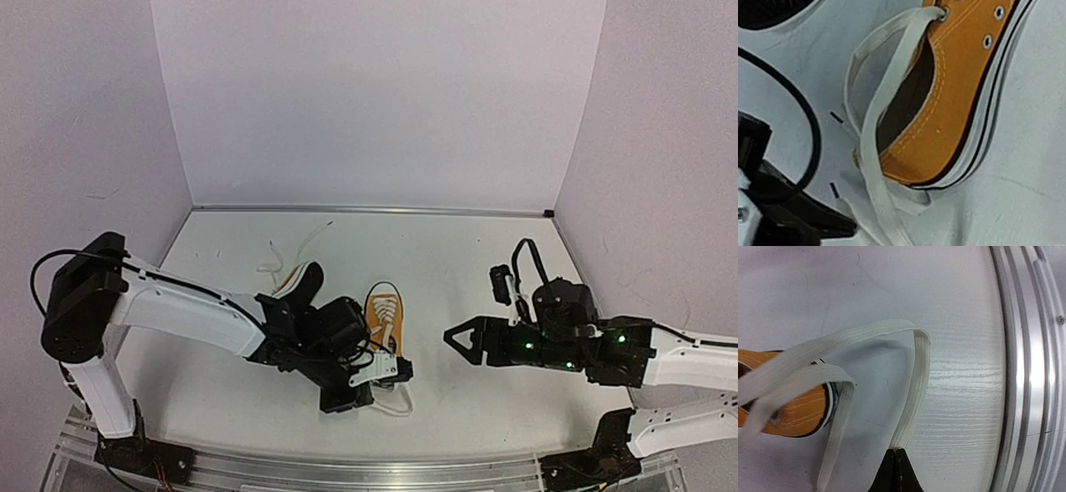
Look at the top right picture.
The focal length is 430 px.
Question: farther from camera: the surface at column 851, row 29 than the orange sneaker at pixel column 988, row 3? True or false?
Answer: true

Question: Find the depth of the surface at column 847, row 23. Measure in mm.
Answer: 383 mm

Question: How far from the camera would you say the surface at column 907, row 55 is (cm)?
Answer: 24.0 cm

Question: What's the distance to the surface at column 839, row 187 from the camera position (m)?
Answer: 0.343 m

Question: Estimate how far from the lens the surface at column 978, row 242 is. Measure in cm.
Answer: 26.6 cm

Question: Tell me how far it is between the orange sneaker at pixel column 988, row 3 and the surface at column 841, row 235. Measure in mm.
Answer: 175 mm

